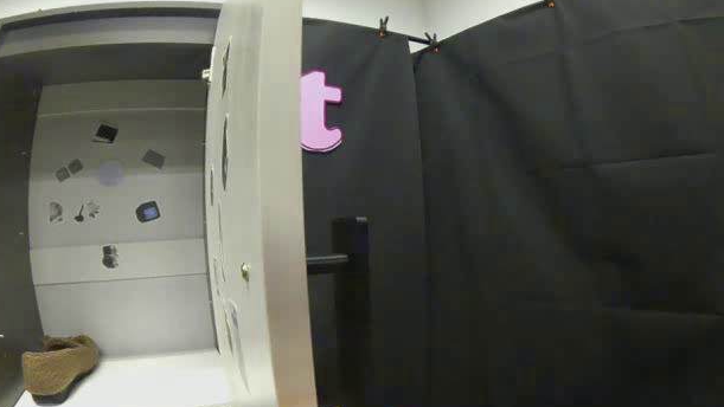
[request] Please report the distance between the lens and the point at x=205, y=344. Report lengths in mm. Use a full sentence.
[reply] The depth of the point at x=205, y=344 is 663 mm.
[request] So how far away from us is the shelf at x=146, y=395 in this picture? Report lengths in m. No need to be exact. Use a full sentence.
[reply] The estimated depth of the shelf at x=146, y=395 from the camera is 0.40 m.
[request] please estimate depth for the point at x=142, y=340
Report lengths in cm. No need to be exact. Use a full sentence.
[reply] Measured from the camera, the point at x=142, y=340 is 60 cm away.
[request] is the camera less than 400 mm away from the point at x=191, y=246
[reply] nope
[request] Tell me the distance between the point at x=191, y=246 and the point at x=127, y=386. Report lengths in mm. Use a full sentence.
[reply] The point at x=191, y=246 and the point at x=127, y=386 sit about 328 mm from each other.
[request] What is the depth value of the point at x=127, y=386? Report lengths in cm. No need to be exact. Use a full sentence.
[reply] The point at x=127, y=386 sits 43 cm from the camera.
